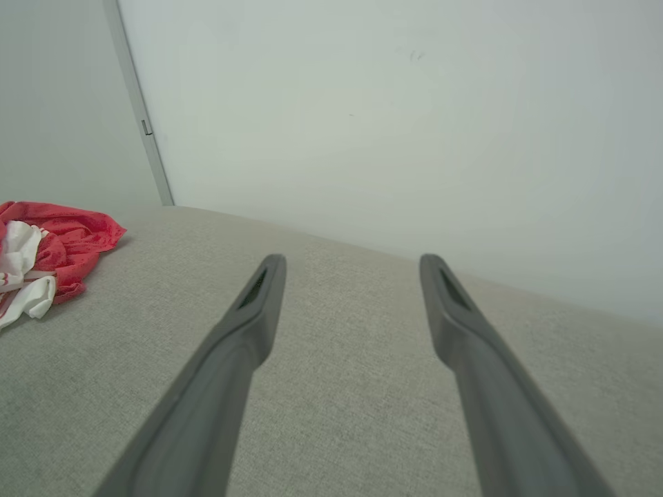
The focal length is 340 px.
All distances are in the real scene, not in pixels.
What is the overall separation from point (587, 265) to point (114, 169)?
3.131 ft

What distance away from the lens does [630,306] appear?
47.1 centimetres

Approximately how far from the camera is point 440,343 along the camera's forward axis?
3.30 inches

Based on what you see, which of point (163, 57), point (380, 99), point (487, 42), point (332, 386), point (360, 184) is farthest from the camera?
point (163, 57)

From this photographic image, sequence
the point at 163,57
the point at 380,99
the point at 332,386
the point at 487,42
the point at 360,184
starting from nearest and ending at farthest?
the point at 332,386 → the point at 487,42 → the point at 380,99 → the point at 360,184 → the point at 163,57

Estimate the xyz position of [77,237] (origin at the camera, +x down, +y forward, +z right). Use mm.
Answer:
(-14, 452, -334)

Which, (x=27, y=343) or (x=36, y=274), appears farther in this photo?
(x=36, y=274)

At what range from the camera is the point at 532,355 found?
294 millimetres

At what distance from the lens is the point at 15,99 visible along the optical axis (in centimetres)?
60.0

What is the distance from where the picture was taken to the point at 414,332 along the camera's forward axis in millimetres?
323

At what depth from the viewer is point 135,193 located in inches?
33.25

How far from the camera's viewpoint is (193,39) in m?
0.66

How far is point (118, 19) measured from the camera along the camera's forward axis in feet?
2.33

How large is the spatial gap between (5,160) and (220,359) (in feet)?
2.63

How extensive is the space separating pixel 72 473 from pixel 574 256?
2.011ft

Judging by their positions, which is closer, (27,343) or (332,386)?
(332,386)

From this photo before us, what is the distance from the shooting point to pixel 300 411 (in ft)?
0.84

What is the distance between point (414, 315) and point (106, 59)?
819 millimetres

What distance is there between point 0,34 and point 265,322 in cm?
82.4

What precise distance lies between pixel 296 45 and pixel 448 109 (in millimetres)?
279

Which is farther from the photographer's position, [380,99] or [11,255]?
[380,99]

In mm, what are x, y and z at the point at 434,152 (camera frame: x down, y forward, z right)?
(-152, 522, 161)

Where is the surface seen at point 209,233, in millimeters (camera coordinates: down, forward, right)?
(-23, 528, -187)
